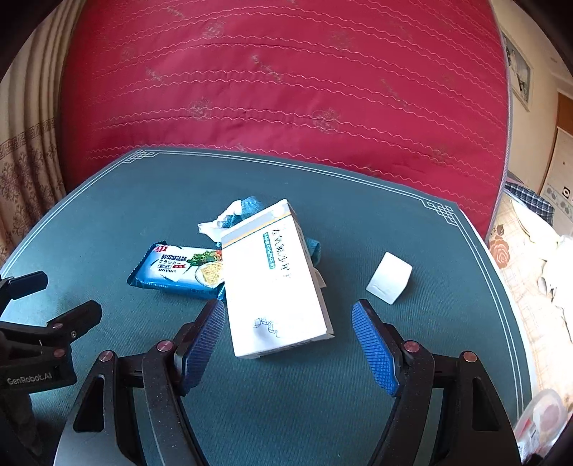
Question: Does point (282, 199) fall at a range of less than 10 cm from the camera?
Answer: Nope.

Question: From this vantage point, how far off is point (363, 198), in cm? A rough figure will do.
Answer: 33 cm.

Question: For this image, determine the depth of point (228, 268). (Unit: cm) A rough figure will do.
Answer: 16 cm.

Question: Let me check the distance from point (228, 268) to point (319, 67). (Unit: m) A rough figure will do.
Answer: 0.51 m.

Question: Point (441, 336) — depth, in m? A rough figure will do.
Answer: 0.16 m.

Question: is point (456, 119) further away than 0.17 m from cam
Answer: Yep.

